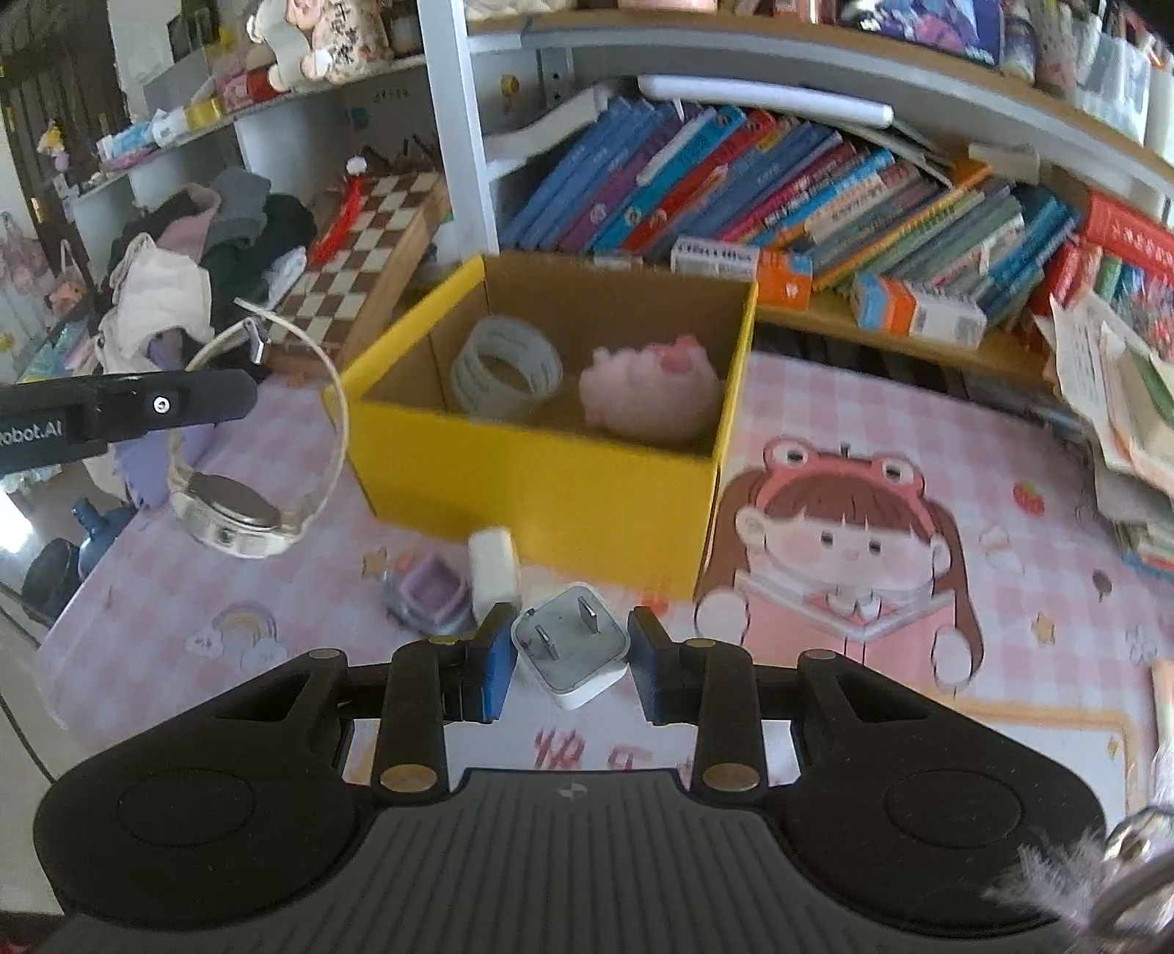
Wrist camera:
Operator: Suppose this picture is shown in a mirrored, selfie-style preview. Does the purple toy car appear on the right or left side of the pink pig toy?
Robot: Right.
Operator: One person says the purple toy car is left of the pink pig toy in the camera view; another says right. Which word did the correct person use: right or left?
Robot: Left.
Operator: At a constant speed, which of the purple toy car or the white plug charger would the camera reach later if heading straight for it?
Robot: The purple toy car.
Operator: Is the claim 'the white plug charger is nearer the camera than the pink pig toy' false?
Robot: No.
